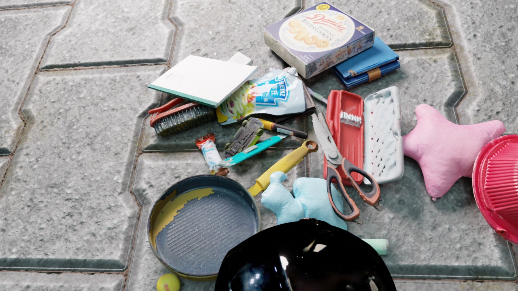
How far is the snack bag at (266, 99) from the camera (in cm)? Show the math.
Endpoints: (216, 109), (304, 94)
True span ≈ 19.1 cm
Span in pixels = √((304 - 216)² + (109 - 94)²) = 89 px
Focal length ≈ 370 px
Depth = focal length × true span / span in pixels = 370 × 19.1 / 89 = 79.4 cm
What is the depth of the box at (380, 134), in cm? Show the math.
Endpoints: (380, 90), (383, 183)
True span ≈ 18.0 cm
Span in pixels = √((383 - 380)² + (183 - 90)²) = 93 px
Depth = focal length × true span / span in pixels = 370 × 18.0 / 93 = 71.6 cm
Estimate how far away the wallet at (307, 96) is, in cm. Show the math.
Endpoints: (287, 67), (287, 121)
True span ≈ 11.7 cm
Span in pixels = 121 - 67 = 54 px
Depth = focal length × true span / span in pixels = 370 × 11.7 / 54 = 80.2 cm
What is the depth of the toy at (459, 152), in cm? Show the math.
Endpoints: (493, 120), (433, 201)
True span ≈ 18.4 cm
Span in pixels = √((493 - 433)² + (201 - 120)²) = 101 px
Depth = focal length × true span / span in pixels = 370 × 18.4 / 101 = 67.4 cm
